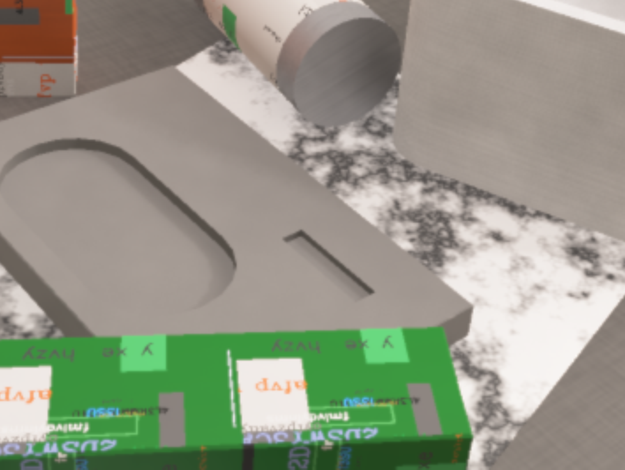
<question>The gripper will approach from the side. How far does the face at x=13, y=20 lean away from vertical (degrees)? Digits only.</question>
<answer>0</answer>
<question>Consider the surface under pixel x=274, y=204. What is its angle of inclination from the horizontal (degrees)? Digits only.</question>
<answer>0</answer>
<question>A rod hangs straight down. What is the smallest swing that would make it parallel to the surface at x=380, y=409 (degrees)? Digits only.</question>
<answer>90</answer>
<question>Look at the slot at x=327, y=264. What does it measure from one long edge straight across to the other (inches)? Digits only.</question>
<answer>0.4</answer>
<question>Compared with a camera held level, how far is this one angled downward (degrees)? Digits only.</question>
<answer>39</answer>
